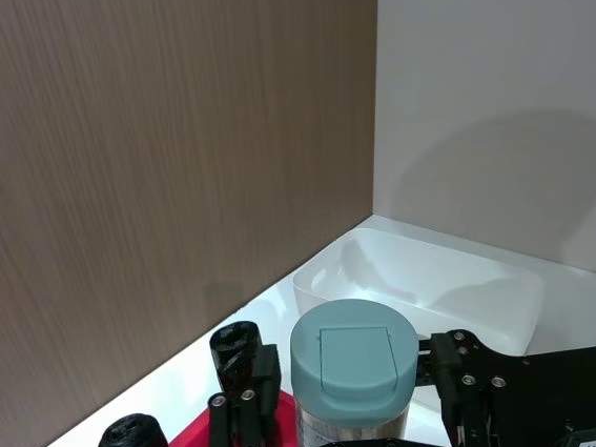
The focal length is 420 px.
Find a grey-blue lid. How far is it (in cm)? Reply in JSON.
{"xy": [353, 347], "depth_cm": 16.8}
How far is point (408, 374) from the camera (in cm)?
16.1
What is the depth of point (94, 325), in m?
0.48
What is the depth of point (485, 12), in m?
0.69
